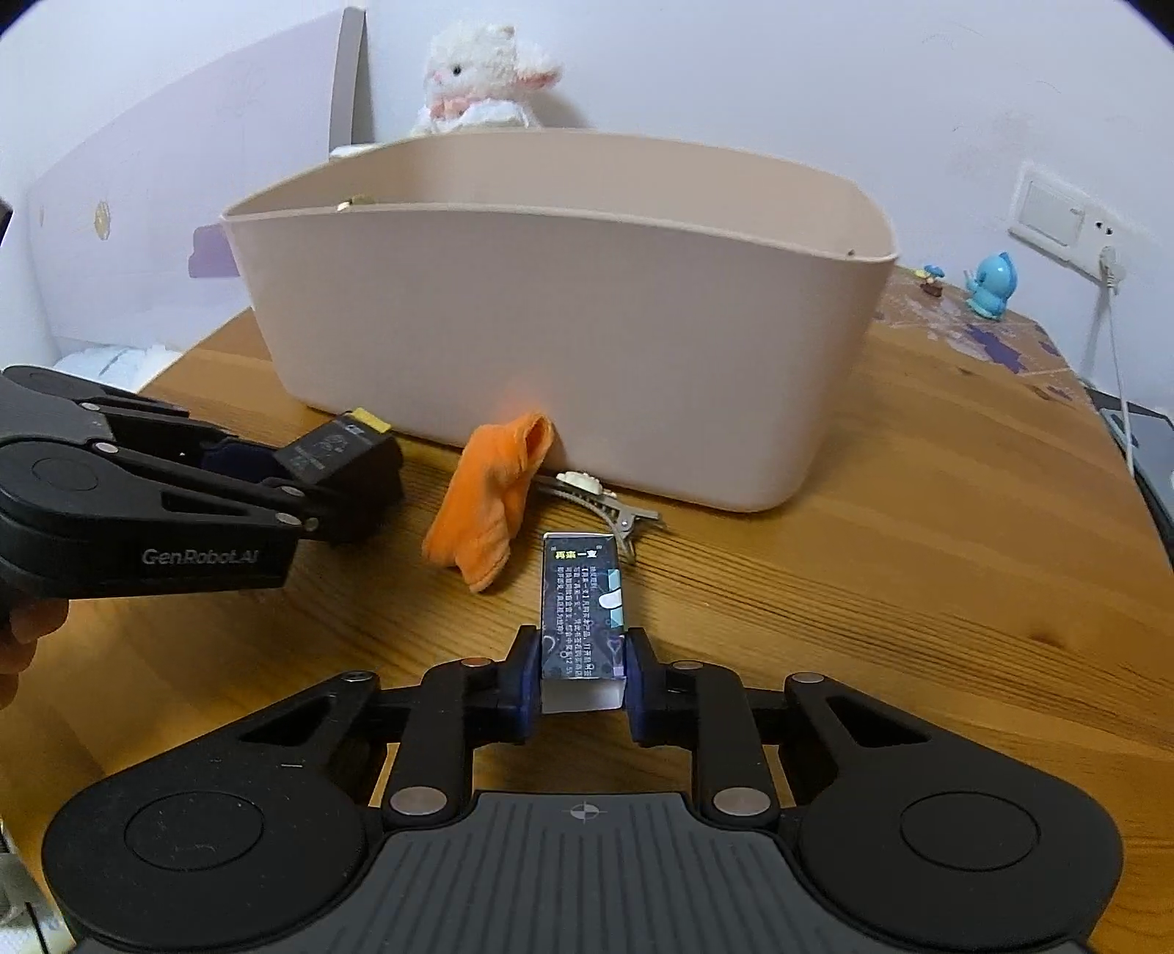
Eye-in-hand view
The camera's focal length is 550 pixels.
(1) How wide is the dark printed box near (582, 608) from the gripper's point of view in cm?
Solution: 2
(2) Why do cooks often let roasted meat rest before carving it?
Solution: Resting helps the meat keep more of its juices when it is cut.
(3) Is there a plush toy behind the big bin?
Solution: Yes, there is.
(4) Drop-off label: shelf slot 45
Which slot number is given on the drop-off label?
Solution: Slot 45.
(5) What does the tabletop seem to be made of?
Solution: It seems to be made of wood.
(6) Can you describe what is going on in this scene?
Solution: Two black grippers are working at a wooden table, and the nearer one holds a small printed box. A large pale bin stands behind a soft orange item and a metal clip. A fluffy white plush toy and a wall socket can be seen in the background.
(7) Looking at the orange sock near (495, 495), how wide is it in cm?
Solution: 3
